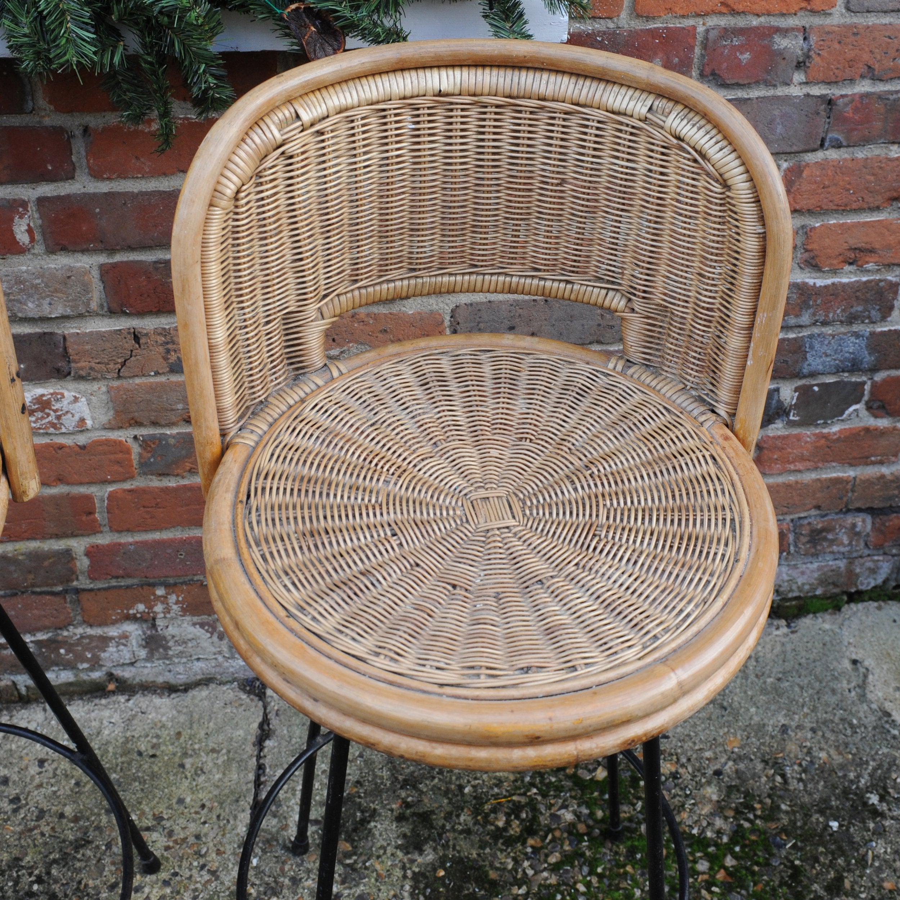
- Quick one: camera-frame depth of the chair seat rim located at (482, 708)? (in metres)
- About 0.873 m.
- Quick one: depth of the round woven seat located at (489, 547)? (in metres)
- About 1.006 m.
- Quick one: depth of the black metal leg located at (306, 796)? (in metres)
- About 1.295 m.
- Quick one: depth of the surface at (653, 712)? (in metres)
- About 0.889 m.
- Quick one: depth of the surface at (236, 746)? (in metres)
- About 1.437 m.
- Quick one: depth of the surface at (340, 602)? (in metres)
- About 0.947 m.
